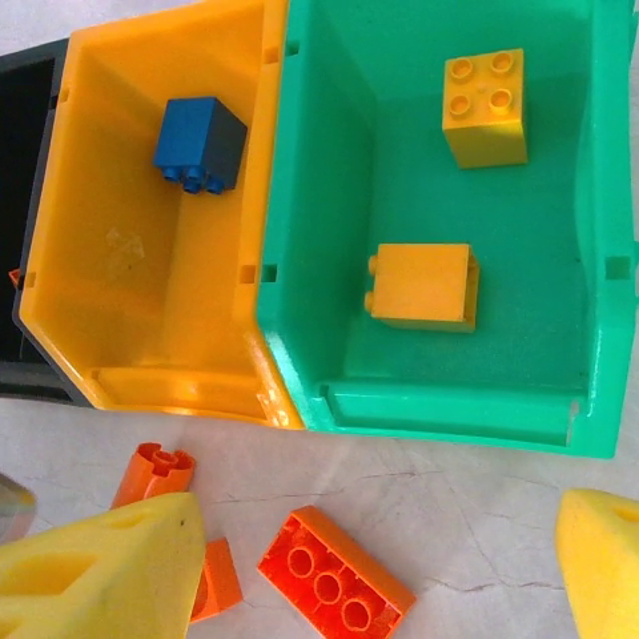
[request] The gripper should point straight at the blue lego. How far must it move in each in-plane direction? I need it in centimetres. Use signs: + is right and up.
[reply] -8.8, 4.0
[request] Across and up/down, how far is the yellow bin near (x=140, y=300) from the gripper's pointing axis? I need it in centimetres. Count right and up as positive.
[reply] -12.4, -4.0
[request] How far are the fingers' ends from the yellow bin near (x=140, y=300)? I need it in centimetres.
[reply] 22.8
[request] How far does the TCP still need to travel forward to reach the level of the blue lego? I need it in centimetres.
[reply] 21.3
